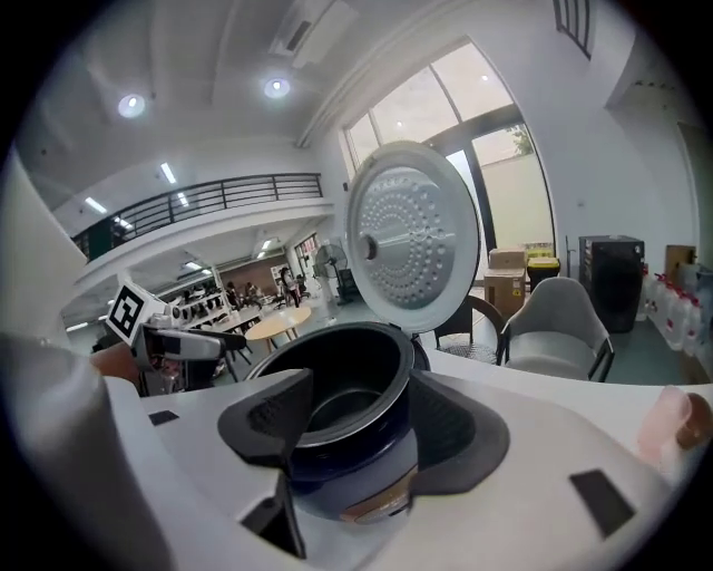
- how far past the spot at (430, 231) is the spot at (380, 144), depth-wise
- 2.93 meters.
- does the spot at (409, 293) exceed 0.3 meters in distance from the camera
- No.
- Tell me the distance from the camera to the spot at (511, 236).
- 2.05 meters.
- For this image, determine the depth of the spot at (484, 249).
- 2.45 meters.
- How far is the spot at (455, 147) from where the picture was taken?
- 2.13 meters.
